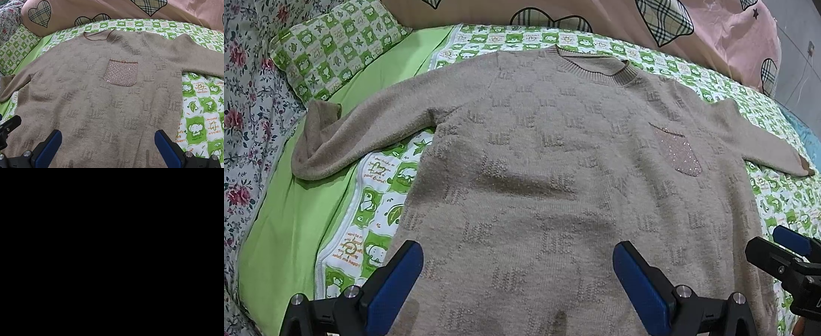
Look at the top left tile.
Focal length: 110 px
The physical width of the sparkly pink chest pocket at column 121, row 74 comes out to 77 mm.
